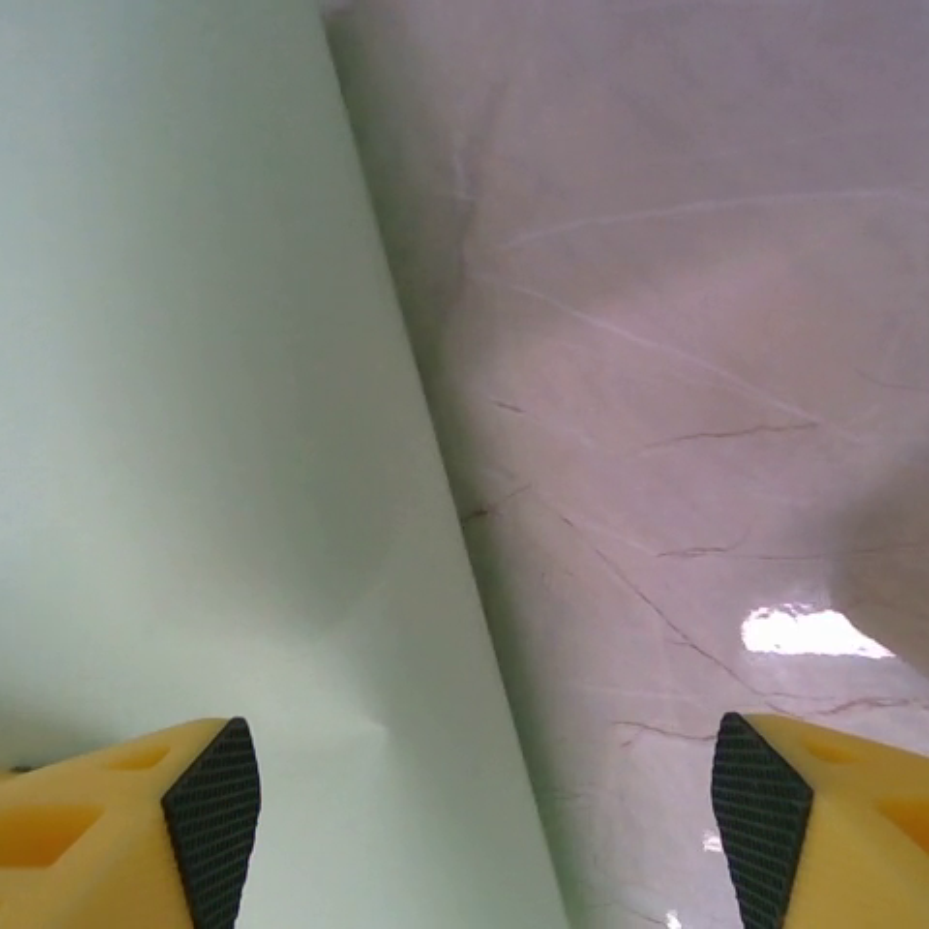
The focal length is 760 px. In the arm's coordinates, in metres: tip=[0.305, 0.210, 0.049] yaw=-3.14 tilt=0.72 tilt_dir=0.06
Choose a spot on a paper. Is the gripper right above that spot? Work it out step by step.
Paper: pixel (113, 349)
Where the gripper would land: (646, 599)
Error right in the picture ≈ -0.046 m
Error up in the picture ≈ 0.045 m
Picture right, in the arm's axes = (cos(yaw), sin(yaw)) = (cos(-3.14), sin(-3.14)) = (-1.000, -0.002)
Picture up, in the arm's axes = (-sin(yaw), cos(yaw)) = (0.002, -1.000)
Move = error right · picture right + error up · picture up = -0.046 · (-1.000, -0.002) + 0.045 · (0.002, -1.000) = (0.046, -0.045) m
Target = tip + move = (0.305, 0.210) + (0.046, -0.045) = (0.351, 0.165) m
Distance to move = √(0.046² + (-0.045)²) = 0.064 m
Lined up (within 0.02 m)? 0.064 ≥ 0.02, so no
